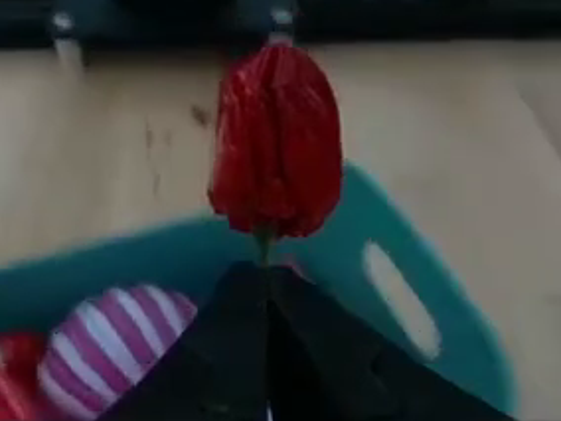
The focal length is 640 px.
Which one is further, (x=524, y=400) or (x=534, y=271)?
(x=534, y=271)

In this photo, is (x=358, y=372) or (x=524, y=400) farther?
(x=524, y=400)

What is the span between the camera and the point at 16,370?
153 millimetres

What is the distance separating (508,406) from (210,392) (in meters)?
0.090

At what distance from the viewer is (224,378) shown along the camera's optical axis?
0.220 ft

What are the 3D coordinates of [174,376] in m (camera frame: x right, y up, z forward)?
(-0.011, -0.017, 0.067)

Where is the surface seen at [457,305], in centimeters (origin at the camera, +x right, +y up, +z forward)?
(4.0, -2.1, 15.2)

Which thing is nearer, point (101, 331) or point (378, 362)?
point (378, 362)

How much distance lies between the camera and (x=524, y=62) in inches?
13.43

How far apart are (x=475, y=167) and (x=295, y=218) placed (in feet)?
0.643

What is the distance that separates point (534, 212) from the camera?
0.263 meters

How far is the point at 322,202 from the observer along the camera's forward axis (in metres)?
0.102

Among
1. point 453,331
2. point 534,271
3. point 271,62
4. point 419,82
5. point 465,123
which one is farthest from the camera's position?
point 419,82

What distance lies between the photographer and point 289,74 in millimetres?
99

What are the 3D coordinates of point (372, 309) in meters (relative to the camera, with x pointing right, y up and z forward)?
(0.023, -0.025, 0.168)

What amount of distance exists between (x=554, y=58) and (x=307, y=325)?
31.0 cm

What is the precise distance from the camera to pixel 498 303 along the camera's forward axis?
22.9 cm

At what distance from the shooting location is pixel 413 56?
1.119 feet

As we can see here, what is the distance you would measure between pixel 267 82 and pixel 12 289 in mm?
111

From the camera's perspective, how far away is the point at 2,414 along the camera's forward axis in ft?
0.457

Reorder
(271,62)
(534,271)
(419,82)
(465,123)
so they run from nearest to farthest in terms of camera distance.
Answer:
(271,62) → (534,271) → (465,123) → (419,82)

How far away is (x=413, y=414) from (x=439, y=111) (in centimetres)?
26.1

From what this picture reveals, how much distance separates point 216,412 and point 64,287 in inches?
5.09
